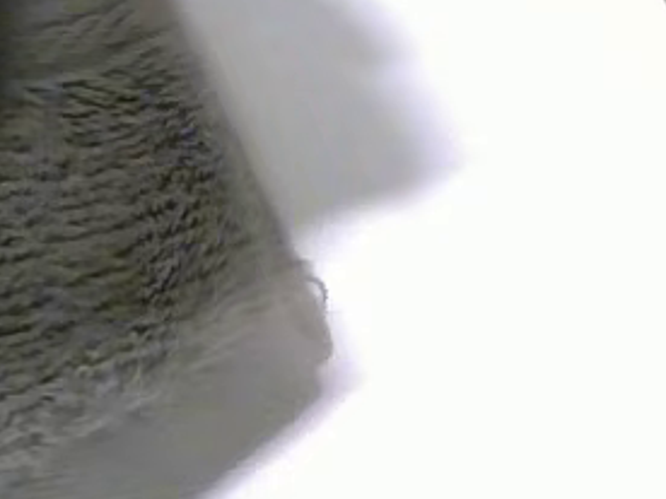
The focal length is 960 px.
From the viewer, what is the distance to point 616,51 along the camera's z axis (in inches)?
15.21

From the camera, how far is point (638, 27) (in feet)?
1.39

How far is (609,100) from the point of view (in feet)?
1.17

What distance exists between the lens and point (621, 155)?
0.34 meters

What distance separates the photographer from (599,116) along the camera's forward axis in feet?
1.12
